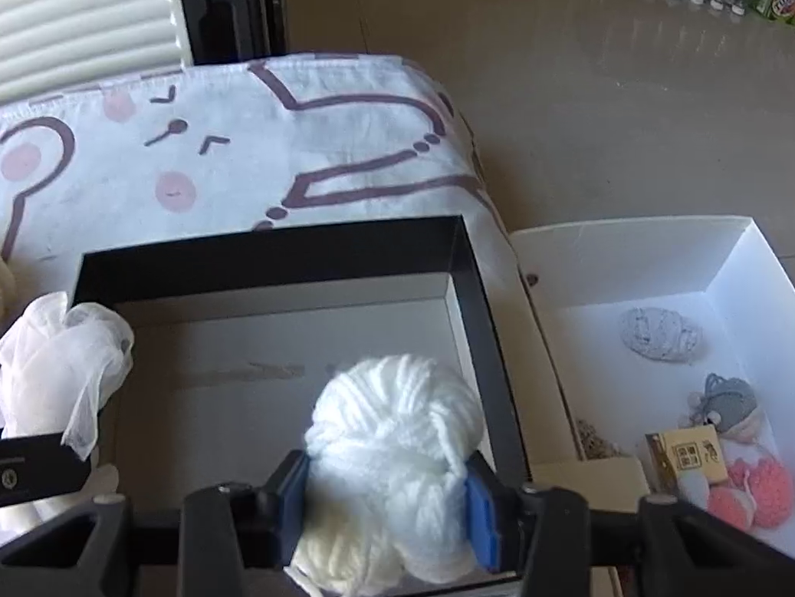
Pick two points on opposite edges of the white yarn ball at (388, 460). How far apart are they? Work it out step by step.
Physical span ≈ 5.7 cm
Endpoints: (379, 592), (396, 356)
Span in the image = √((396 - 379)² + (592 - 356)²) = 237 px
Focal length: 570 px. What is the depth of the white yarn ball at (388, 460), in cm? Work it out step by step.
Distance from the camera = focal length · physical span / span in the image = 570 · 5.7 / 237 = 13.7 cm
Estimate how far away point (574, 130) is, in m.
0.702
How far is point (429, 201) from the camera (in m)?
0.376
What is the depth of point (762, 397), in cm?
45.4
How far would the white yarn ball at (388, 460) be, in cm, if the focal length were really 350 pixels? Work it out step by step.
Distance from the camera = focal length · physical span / span in the image = 350 · 5.7 / 237 = 8.4 cm
